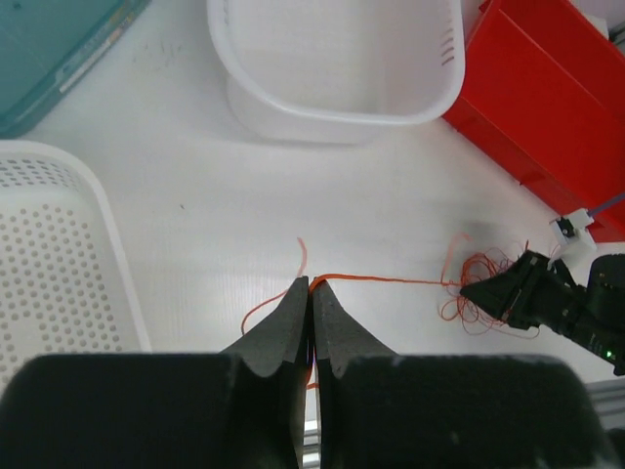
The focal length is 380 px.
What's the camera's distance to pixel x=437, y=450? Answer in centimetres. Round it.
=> 3 centimetres.
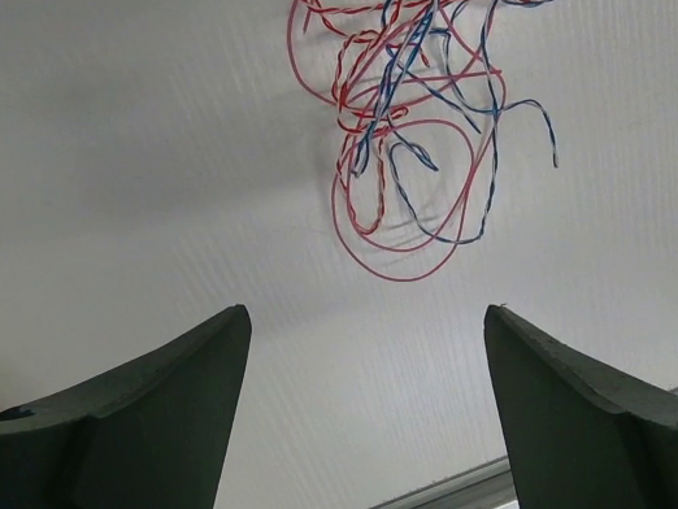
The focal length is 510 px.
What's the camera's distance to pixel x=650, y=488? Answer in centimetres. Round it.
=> 6 centimetres.
